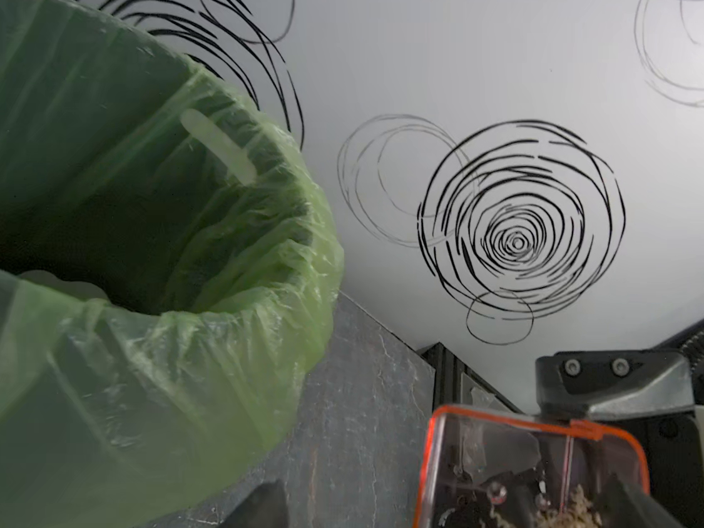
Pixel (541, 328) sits 27.3 inches from the camera.
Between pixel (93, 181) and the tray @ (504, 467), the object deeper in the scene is pixel (93, 181).
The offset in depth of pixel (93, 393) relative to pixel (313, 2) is -14.0 inches.
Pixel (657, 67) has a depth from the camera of 18.0 inches.
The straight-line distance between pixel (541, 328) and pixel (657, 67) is 16.5 inches.
